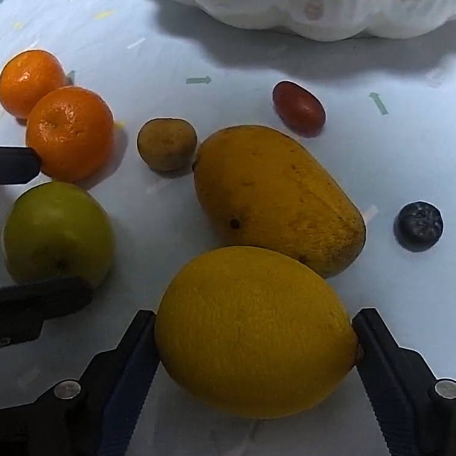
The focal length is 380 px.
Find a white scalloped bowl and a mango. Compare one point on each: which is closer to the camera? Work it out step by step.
White scalloped bowl: at (311, 5), depth: about 15.2 cm
Mango: at (278, 199), depth: about 13.1 cm
Depths: 13.1 < 15.2
Closer: mango
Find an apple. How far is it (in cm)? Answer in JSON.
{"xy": [58, 233], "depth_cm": 12.1}
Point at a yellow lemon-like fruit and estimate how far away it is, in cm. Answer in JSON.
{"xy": [253, 333], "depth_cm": 9.0}
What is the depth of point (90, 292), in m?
0.122
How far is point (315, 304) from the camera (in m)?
0.098
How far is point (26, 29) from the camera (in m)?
0.243
